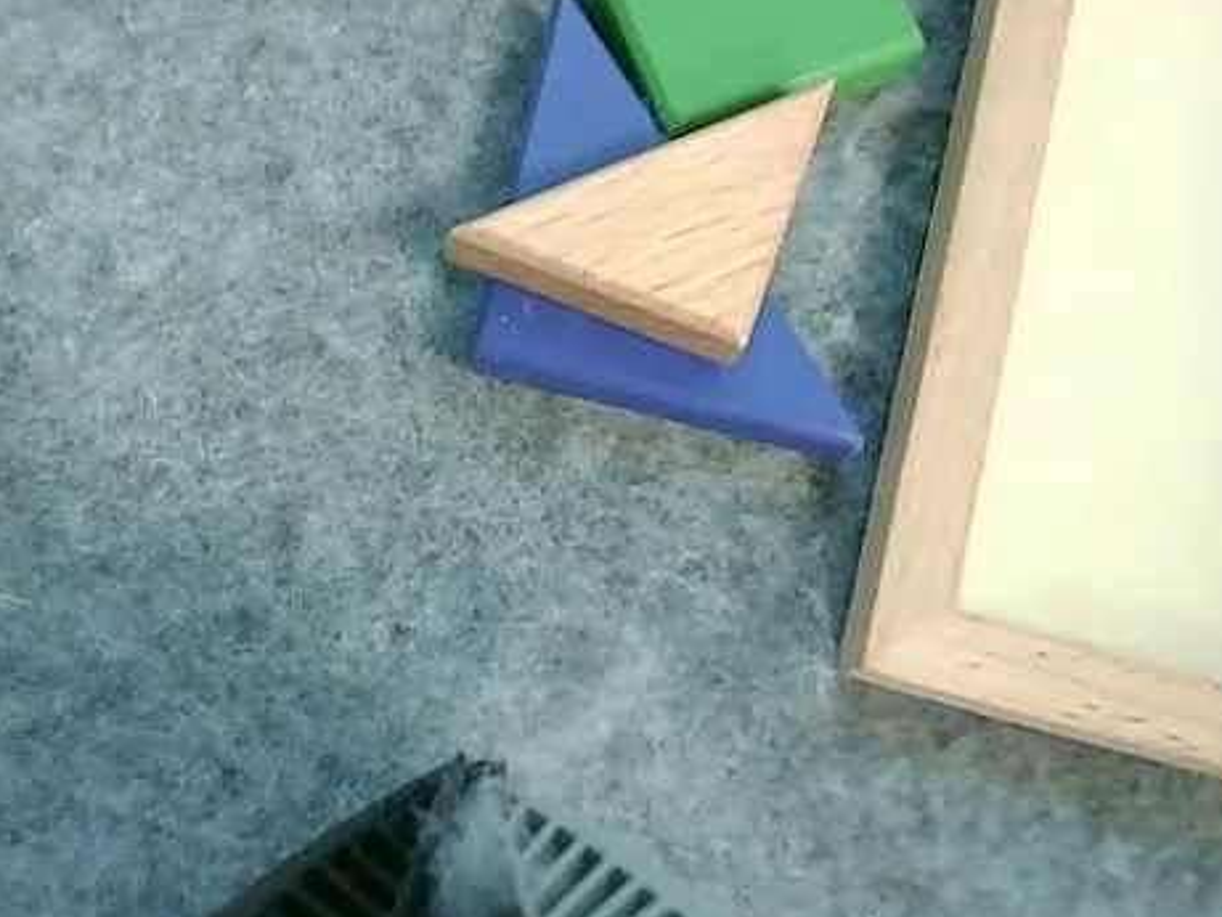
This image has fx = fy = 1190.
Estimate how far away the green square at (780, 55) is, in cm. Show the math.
Physical span ≈ 3.8 cm
Endpoints: (616, 55), (921, 55)
Apparent span = 921 - 616 = 305 px
Depth = focal length * physical span / apparent span = 1190 * 3.8 / 305 = 14.8 cm
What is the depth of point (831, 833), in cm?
14.2
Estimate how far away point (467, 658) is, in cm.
14.1
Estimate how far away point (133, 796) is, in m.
0.14
